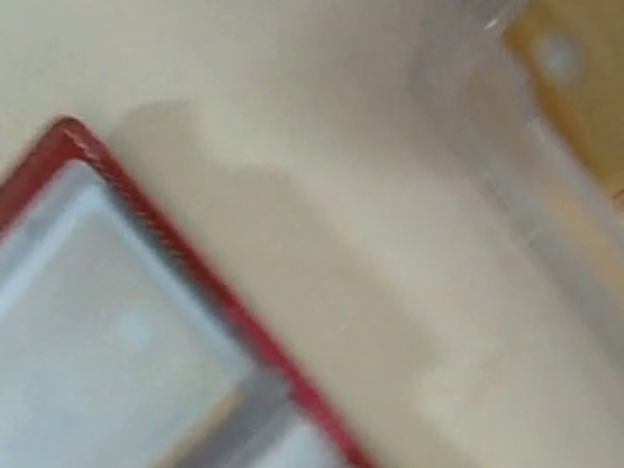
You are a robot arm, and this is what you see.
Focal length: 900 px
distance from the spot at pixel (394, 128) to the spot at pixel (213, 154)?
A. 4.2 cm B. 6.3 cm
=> A. 4.2 cm
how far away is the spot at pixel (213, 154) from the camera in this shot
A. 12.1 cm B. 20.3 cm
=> B. 20.3 cm
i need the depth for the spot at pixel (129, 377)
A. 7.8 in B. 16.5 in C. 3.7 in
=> A. 7.8 in
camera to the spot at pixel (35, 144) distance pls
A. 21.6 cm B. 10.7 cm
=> A. 21.6 cm
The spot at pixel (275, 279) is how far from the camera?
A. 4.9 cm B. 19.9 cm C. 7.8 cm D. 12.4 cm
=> B. 19.9 cm
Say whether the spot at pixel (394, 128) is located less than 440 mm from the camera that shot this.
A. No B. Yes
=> B. Yes
